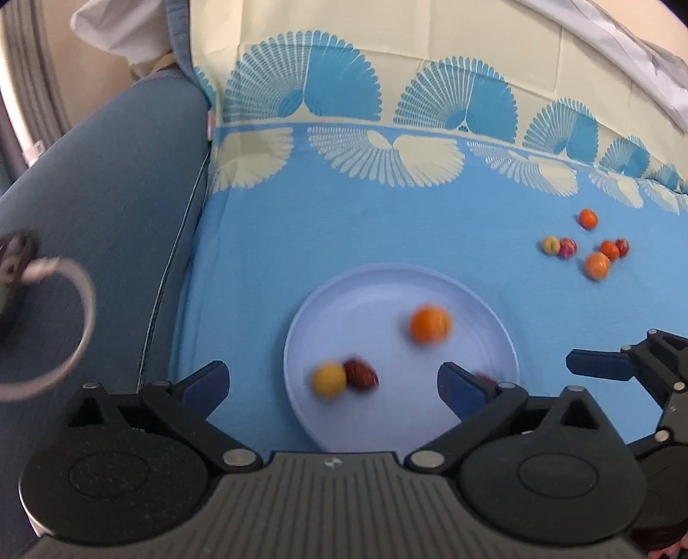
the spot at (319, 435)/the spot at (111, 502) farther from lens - the spot at (319, 435)
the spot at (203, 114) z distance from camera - 407 millimeters
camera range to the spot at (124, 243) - 205 millimeters
